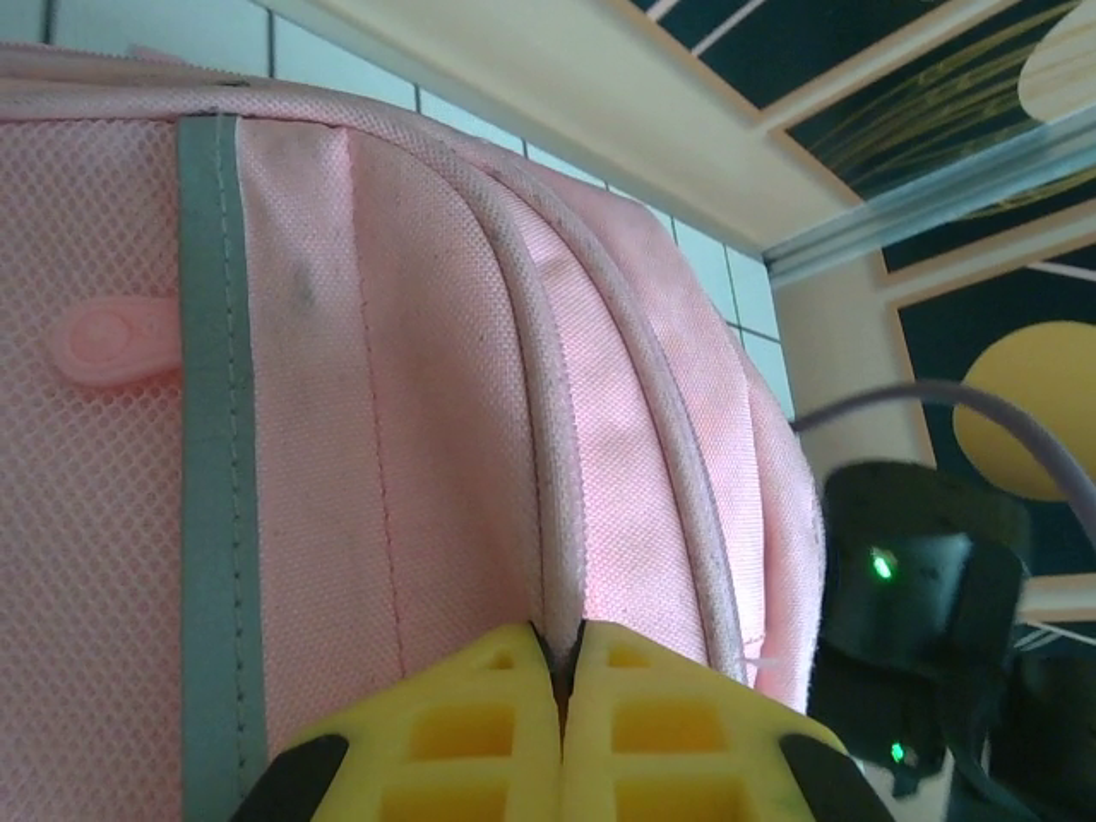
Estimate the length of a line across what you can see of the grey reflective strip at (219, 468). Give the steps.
True size ~ 1.2 cm
Edge pixels: (184, 468), (254, 468)
Size in pixels = 254 - 184 = 70 px
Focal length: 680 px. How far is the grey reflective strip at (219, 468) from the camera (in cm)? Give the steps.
Distance from the camera = focal length * true size / size in pixels = 680 * 1.2 / 70 = 11.7 cm
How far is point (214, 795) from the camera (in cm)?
10.4
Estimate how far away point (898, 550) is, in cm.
22.7
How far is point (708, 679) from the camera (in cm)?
7.4
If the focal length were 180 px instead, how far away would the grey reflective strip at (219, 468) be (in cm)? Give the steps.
Distance from the camera = focal length * true size / size in pixels = 180 * 1.2 / 70 = 3.1 cm
